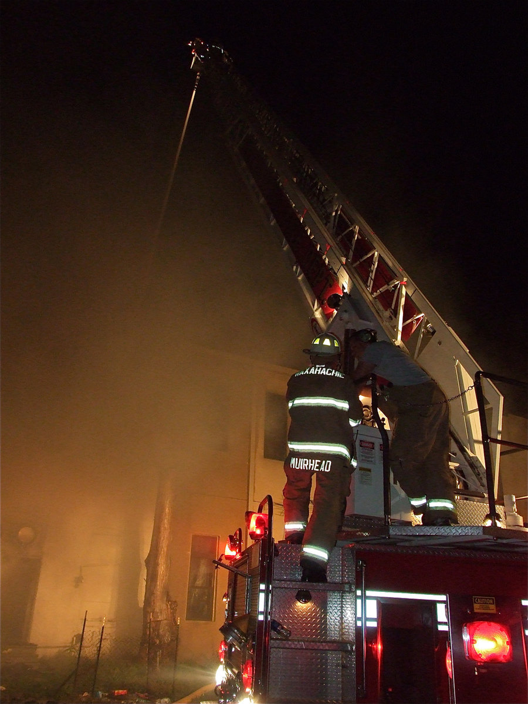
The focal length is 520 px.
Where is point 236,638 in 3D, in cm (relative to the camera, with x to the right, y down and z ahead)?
(-18, 189, 342)

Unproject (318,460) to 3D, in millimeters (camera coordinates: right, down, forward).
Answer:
(371, 740, 3553)

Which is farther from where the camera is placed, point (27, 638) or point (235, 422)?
point (235, 422)

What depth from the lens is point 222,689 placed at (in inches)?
143

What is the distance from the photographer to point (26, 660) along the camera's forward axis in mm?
9773

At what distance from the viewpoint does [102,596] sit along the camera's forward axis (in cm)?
1092

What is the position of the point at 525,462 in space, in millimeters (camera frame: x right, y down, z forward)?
(8279, 3503, 16469)

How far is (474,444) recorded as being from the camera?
5078mm

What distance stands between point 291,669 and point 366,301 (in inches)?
156

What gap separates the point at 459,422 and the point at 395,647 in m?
2.66

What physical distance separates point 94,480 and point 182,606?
10.9ft

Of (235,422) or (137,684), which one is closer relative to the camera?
(137,684)

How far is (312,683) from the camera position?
290 centimetres

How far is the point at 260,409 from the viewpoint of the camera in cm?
1326

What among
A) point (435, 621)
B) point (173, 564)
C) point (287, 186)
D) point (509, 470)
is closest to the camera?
point (435, 621)

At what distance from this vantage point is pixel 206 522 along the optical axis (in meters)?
11.9

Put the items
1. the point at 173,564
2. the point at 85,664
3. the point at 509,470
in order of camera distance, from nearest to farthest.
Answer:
the point at 85,664 < the point at 173,564 < the point at 509,470

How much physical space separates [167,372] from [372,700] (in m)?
10.5

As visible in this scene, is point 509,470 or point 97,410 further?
point 509,470

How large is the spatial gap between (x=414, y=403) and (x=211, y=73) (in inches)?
341

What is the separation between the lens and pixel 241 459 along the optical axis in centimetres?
1269

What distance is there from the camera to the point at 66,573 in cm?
1082

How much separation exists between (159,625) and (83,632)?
2205 millimetres
